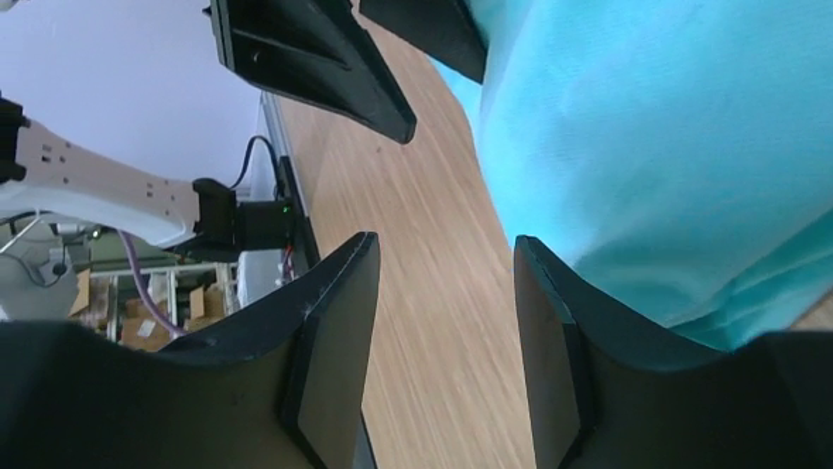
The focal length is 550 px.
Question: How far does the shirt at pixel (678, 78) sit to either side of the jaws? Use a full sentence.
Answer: The lateral offset of the shirt at pixel (678, 78) from the gripper fingertips is 6.1 cm to the right.

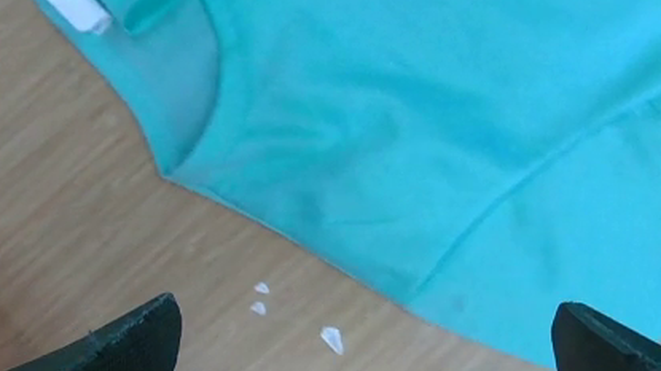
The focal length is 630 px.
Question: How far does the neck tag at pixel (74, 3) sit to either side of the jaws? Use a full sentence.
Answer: The lateral offset of the neck tag at pixel (74, 3) from the gripper fingertips is 14.1 cm to the left.

